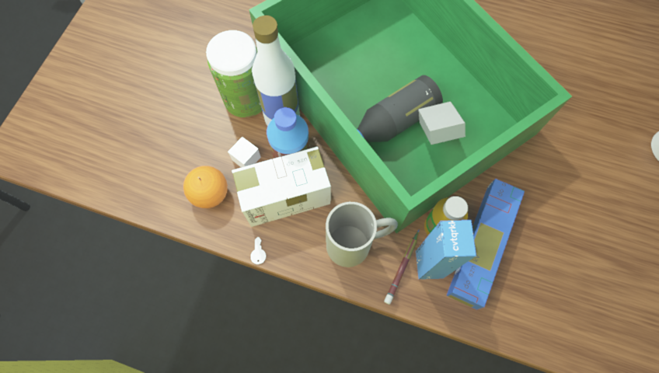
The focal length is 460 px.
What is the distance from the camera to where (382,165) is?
0.62m

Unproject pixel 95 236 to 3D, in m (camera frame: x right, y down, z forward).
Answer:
(-0.824, 0.177, 1.620)

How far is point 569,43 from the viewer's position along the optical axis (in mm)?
839

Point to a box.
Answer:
[282,186]

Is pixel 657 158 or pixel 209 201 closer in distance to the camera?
pixel 209 201

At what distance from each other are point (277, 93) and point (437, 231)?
298 mm

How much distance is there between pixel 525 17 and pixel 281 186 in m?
0.58

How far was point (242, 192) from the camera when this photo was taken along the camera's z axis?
65.0cm

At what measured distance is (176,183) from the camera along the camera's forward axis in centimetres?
74.2

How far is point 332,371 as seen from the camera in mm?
1468

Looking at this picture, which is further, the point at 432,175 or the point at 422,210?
the point at 432,175

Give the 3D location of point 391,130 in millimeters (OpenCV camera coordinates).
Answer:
(97, -88, 719)

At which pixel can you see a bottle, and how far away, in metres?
(399,110), 0.718 metres

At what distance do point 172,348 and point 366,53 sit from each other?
3.830 ft

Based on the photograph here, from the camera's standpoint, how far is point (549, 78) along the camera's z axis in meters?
0.67

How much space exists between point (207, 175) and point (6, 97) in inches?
63.40

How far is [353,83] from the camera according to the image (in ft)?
2.64

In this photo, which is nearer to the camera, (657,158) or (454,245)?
(454,245)

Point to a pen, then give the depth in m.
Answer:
[401,269], 0.684 m

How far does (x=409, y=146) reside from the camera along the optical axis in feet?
2.50
